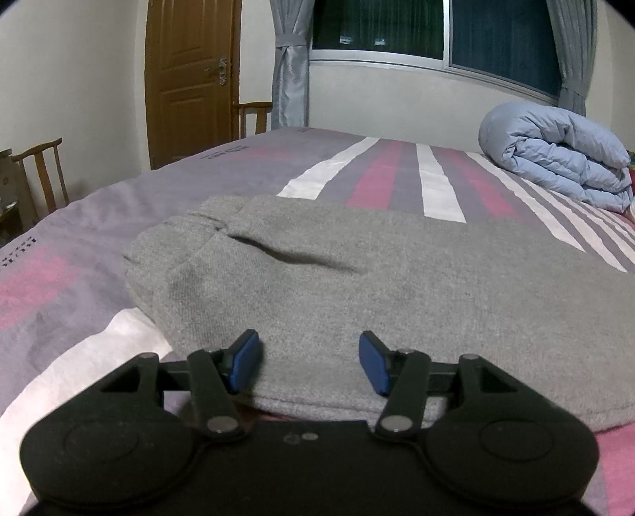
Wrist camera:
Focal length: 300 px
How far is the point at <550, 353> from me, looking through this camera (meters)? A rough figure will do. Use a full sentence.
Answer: Looking through the camera, the point at <550, 353> is about 0.14 m away.
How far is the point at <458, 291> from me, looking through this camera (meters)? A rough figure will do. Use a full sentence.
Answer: Looking through the camera, the point at <458, 291> is about 0.19 m away.
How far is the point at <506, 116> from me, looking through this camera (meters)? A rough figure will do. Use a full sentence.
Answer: Looking through the camera, the point at <506, 116> is about 0.68 m away.
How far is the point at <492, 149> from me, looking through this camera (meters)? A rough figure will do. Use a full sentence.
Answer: Looking through the camera, the point at <492, 149> is about 0.79 m away.
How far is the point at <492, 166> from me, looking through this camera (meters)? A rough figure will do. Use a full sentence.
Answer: Looking through the camera, the point at <492, 166> is about 0.74 m away.
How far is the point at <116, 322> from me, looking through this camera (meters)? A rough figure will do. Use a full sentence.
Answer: Looking through the camera, the point at <116, 322> is about 0.17 m away.
